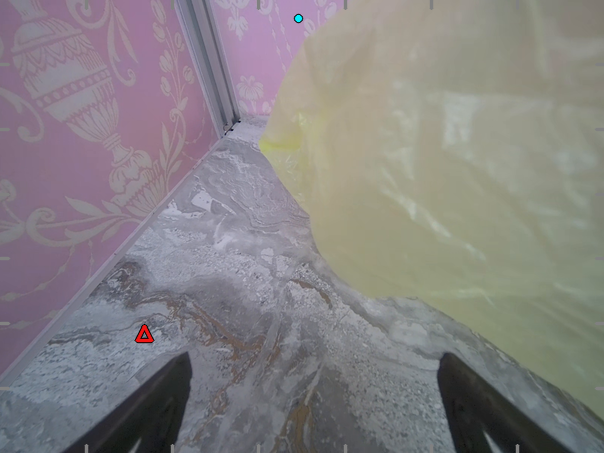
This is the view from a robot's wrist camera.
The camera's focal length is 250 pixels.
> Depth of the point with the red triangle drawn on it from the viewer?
about 7.4 inches
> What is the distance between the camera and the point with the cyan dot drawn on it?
about 13.9 inches
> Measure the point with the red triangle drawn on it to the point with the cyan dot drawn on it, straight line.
about 15.6 inches
